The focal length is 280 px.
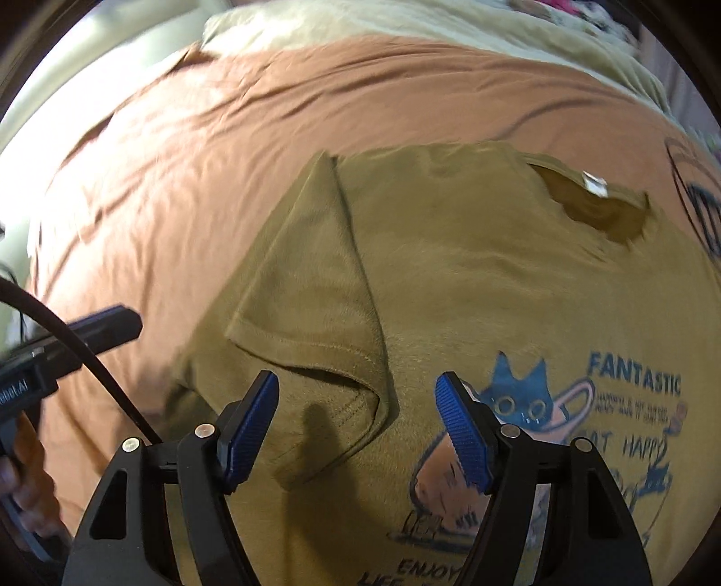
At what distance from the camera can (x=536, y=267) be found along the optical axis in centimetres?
15.8

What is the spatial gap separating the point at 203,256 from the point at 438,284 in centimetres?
20.8

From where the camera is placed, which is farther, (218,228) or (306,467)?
(218,228)

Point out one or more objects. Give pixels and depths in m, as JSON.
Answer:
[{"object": "olive T-shirt", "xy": [473, 280], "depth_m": 0.163}]

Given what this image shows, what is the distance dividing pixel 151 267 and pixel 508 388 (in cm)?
33.1

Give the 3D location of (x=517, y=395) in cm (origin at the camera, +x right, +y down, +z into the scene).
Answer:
(8.6, 4.7, 13.4)

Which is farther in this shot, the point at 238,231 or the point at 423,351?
the point at 238,231

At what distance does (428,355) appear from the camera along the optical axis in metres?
0.153

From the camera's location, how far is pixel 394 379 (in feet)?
0.497

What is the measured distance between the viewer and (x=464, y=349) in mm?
150

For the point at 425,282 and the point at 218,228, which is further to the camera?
the point at 218,228

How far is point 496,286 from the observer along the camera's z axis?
6.26 inches

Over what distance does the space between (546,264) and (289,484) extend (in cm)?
20.6

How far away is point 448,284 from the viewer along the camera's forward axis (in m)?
0.165

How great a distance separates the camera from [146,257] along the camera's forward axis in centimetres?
25.4

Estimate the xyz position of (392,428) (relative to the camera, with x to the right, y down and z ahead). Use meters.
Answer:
(0.018, 0.063, 0.141)

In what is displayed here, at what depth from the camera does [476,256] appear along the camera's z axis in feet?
0.555

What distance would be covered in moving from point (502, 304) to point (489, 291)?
0.036ft
